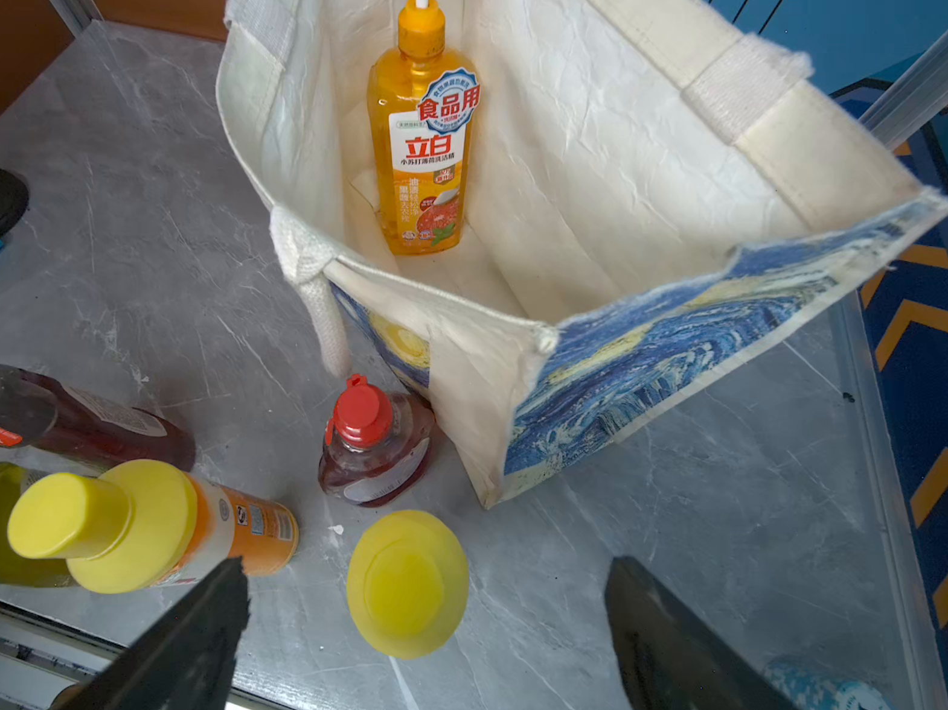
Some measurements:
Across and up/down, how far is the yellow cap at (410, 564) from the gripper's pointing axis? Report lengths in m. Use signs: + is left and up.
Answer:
(+0.008, -0.050)
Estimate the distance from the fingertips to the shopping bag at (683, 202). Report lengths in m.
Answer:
0.216
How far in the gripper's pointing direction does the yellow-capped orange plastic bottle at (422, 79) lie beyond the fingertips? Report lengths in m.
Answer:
0.304
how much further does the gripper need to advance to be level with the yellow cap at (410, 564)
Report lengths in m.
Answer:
0.042
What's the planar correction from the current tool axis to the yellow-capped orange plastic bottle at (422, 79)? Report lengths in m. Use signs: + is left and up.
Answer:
(+0.007, +0.122)
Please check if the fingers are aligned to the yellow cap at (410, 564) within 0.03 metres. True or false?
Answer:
False
